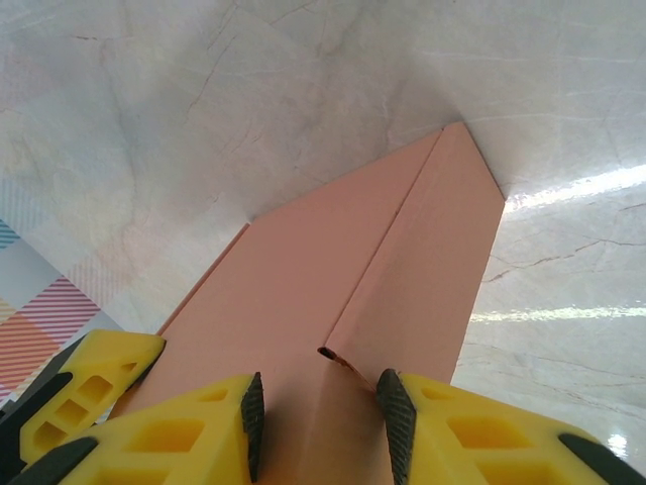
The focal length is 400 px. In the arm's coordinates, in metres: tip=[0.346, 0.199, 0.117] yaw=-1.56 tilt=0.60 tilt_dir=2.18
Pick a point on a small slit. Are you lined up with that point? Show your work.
Small slit: pixel (328, 354)
Going straight down, the gripper lands at: (324, 393)
Offset right in the picture ≈ -0.003 m
Offset up in the picture ≈ 0.006 m
Picture right, in the arm's axes = (cos(yaw), sin(yaw)) = (cos(-1.56), sin(-1.56)) = (0.011, -1.000)
Picture up, in the arm's axes = (-sin(yaw), cos(yaw)) = (1.000, 0.011)
Move = offset right × picture right + offset up × picture up = -0.003 × (0.011, -1.000) + 0.006 × (1.000, 0.011) = (0.006, 0.003) m
New position = tip + move = (0.346, 0.199) + (0.006, 0.003) = (0.352, 0.202) m
Length of the move = √(0.006² + 0.003²) = 0.007 m
Lined up (within 0.02 m)? 0.007 < 0.02, so yes
